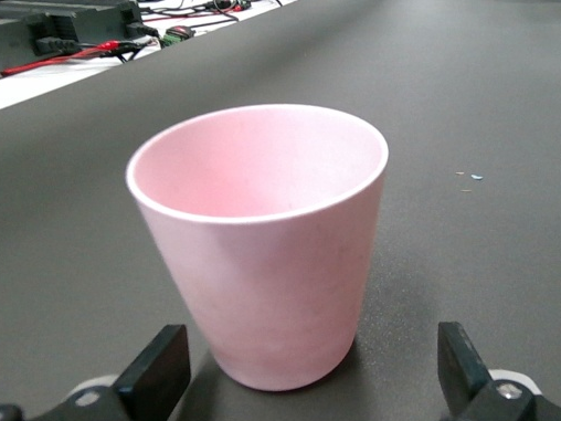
Q: Please, the length of the cup at pixel (256, 197) (m)?
A: 0.096 m.
Q: For a 0.04 m opening, is the cup at pixel (256, 197) narrow enough? Write 1 for yes and 0 for no.
A: 0
